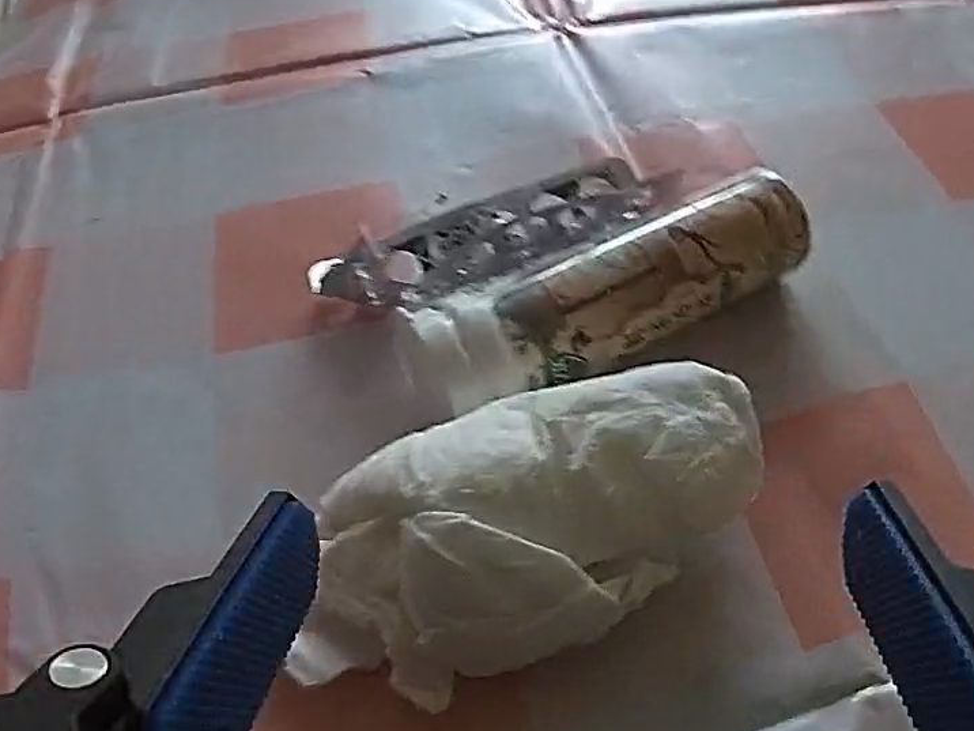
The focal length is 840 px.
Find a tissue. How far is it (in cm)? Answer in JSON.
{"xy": [494, 539], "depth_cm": 13.6}
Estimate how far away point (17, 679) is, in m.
0.136
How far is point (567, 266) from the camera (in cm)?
18.7
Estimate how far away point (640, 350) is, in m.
0.205
